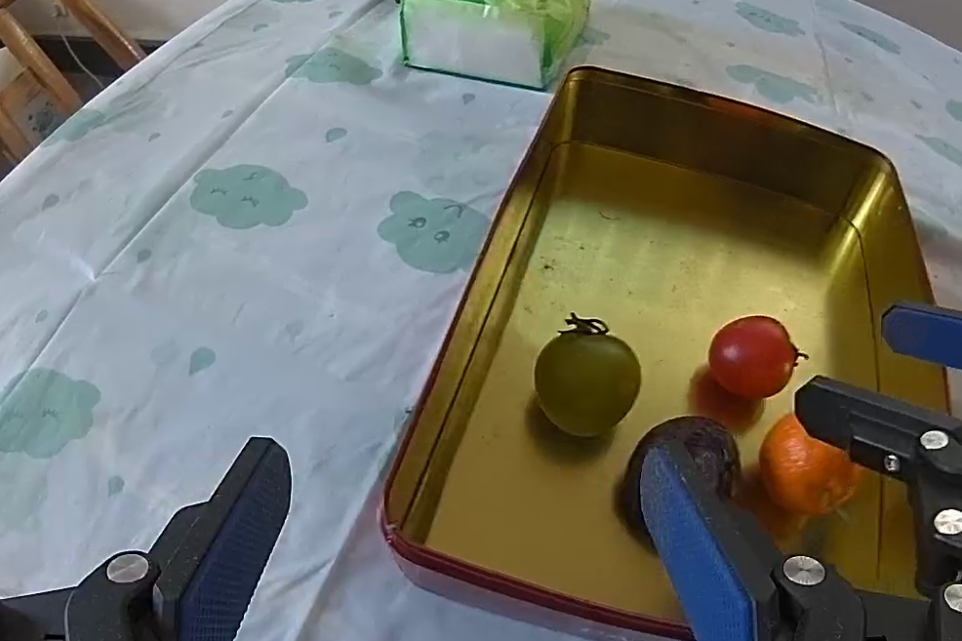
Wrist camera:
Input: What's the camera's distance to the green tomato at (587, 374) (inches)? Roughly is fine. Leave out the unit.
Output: 8
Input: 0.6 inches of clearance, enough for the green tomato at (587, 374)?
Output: nope
